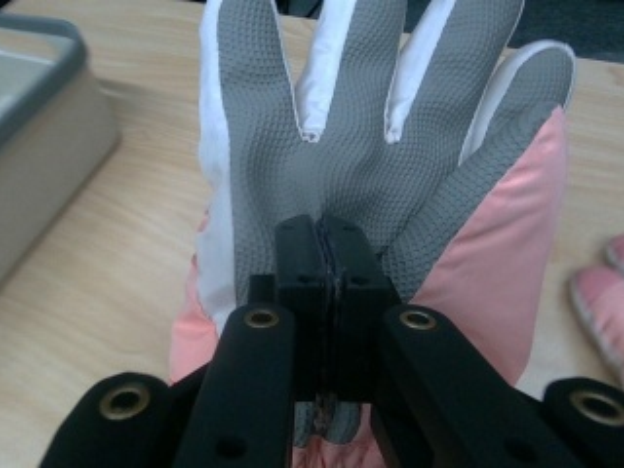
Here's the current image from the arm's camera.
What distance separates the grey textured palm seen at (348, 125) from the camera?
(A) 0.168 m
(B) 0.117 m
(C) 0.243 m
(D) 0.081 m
(B)
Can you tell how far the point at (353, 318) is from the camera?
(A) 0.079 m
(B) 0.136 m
(A)
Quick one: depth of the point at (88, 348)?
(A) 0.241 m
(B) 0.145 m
(A)
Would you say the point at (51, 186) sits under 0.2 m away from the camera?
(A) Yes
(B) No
(B)
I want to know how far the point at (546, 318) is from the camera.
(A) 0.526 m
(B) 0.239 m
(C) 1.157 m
(B)
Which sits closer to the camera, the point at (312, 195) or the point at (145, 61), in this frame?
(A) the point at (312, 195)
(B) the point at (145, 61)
(A)
